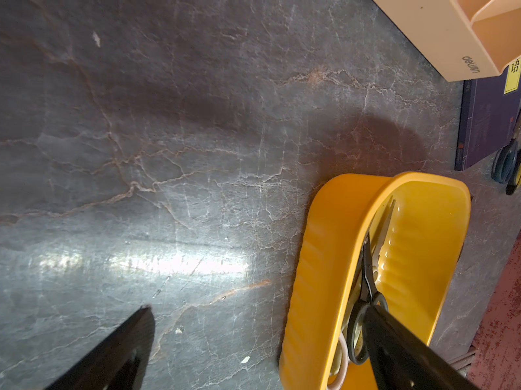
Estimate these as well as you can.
hmm, the mustard-yellow storage box at (x=321, y=270)... left of my hand or right? right
how much further forward from the jaw tips to the mustard-yellow storage box at (x=321, y=270)
Use mm. 63
